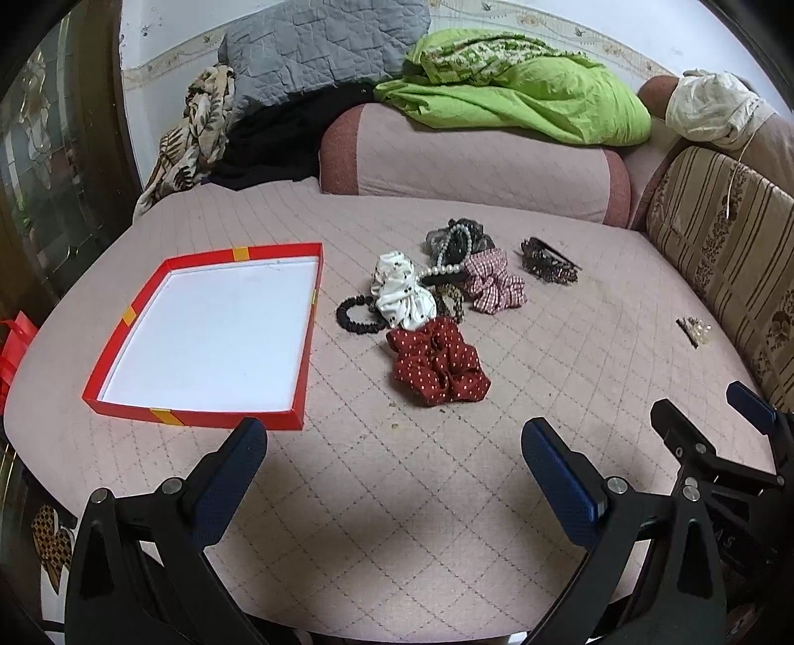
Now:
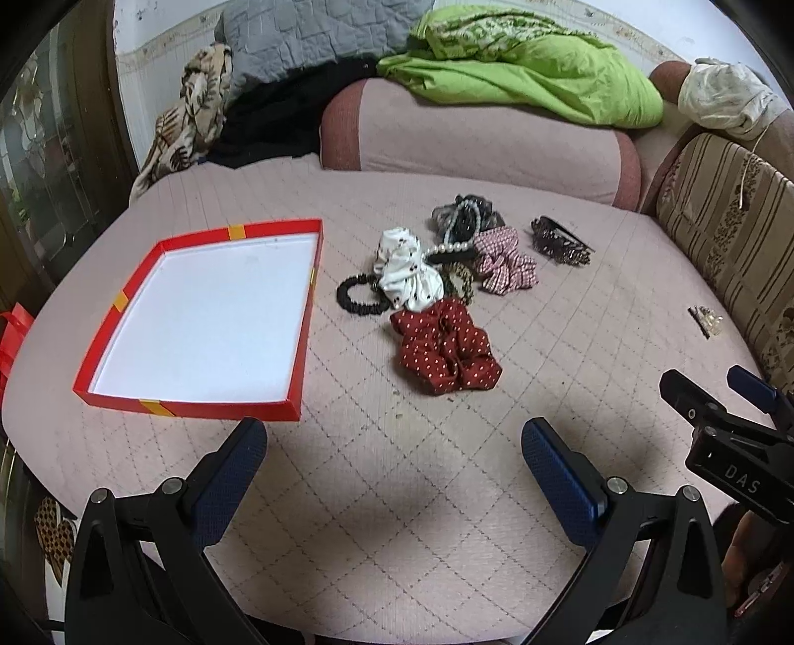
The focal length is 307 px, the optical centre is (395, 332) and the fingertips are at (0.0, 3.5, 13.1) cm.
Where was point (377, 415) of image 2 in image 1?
[374, 425]
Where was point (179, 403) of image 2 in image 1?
[189, 412]
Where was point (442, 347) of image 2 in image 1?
[434, 363]
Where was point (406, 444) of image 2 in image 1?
[401, 451]
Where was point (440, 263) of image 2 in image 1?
[433, 285]
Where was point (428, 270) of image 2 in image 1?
[422, 292]
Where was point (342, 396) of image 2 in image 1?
[342, 407]
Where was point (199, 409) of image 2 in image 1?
[207, 418]
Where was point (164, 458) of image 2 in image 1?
[173, 464]
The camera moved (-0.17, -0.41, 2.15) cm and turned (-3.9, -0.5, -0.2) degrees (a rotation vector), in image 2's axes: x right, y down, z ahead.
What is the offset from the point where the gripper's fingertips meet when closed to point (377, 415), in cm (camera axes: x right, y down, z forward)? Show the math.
Match in image 1: (374, 425)
Lens distortion: small
Corrected for the turn = (374, 425) rotated by (3.9, 0.5, 0.2) degrees = (377, 403)
Parallax in y = 403 - 415 = -12 px
Pixels from centre = 403 - 332 = 71 px
Depth = (focal length · move down - pixels from centre · move ahead) / parallax = (307 · (-0.41) - 71 · 2.15) / (-12) = (-125.87 - 152.65) / (-12) = -278.52 / (-12) = 23.2 cm
Right of the camera ≈ -1.4 cm
Down from the camera ≈ 6.5 cm
Offset = (right, down, depth) - fingertips = (-1.4, 6.5, 23.2) - (0.0, 3.5, 13.1) = (-1.4, 3.0, 10.1) cm
Would the fingertips close on that exact spot? no
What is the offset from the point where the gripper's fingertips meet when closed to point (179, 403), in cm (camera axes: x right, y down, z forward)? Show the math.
Match in image 1: (189, 412)
Lens distortion: too large to triangulate
Depth by eye ≈ 19.5 cm
Right of the camera ≈ -17.2 cm
Down from the camera ≈ 5.7 cm
Offset = (right, down, depth) - fingertips = (-17.2, 5.7, 19.5) - (0.0, 3.5, 13.1) = (-17.2, 2.2, 6.4) cm
Would the fingertips close on that exact spot? no
